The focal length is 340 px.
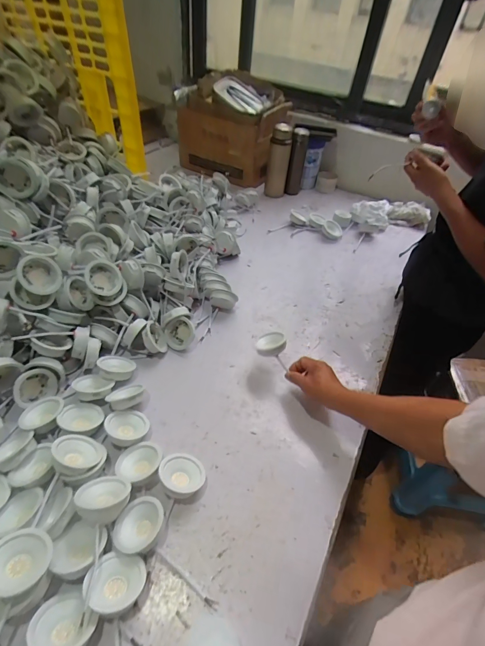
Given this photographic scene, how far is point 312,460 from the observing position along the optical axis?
58.3 cm

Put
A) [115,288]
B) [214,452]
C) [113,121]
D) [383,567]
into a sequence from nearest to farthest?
1. [214,452]
2. [115,288]
3. [113,121]
4. [383,567]

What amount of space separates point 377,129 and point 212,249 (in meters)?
0.87

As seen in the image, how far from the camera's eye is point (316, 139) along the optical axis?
1245 millimetres

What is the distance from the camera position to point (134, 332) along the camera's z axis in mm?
706

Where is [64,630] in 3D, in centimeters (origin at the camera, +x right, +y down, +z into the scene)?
(-20.9, 36.2, 39.6)

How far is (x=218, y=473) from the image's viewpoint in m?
0.55

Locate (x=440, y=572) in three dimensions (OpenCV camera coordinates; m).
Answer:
(0.653, 0.824, 1.112)

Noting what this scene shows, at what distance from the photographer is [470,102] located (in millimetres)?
636

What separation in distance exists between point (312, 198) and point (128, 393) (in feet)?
3.39

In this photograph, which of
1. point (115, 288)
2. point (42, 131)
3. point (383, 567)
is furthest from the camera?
point (383, 567)

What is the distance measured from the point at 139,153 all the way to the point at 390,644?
3.641 feet

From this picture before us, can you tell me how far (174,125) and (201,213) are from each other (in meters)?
1.00

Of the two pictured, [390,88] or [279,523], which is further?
[390,88]

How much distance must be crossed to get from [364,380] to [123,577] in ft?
1.76

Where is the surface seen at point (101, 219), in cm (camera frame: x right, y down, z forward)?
(-31.9, -23.3, 76.2)

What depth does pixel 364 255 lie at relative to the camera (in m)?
1.07

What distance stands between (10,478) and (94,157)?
2.495 feet

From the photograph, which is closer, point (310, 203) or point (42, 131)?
point (42, 131)

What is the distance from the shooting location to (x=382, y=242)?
3.740 ft

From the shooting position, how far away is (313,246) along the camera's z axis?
1091 mm

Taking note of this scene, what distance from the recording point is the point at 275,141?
1.18 meters

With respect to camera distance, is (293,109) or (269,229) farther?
(293,109)
